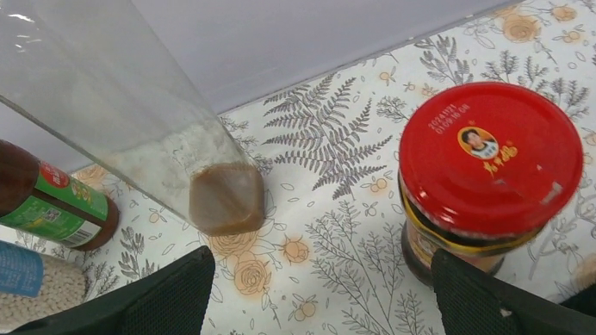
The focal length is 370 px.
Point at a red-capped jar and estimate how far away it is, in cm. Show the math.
Pixel: (490, 151)
Opposite edges: (400, 186), (580, 176)
Apparent span = sqrt((580 - 400)^2 + (186 - 176)^2) = 180 px
Actual span ≈ 6.2 cm
Depth = focal length * actual span / apparent span = 370 * 6.2 / 180 = 12.7 cm
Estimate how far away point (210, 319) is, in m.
0.27
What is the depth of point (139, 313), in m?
0.09
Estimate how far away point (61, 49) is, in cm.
13.5
